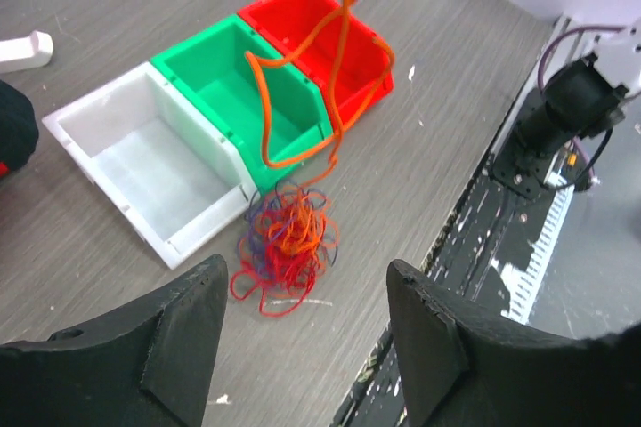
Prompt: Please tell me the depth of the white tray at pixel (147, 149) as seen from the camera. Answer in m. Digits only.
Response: 0.449

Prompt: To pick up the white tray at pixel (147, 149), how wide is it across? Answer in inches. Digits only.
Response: 4.7

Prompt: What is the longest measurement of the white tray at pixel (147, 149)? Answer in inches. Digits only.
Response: 7.3

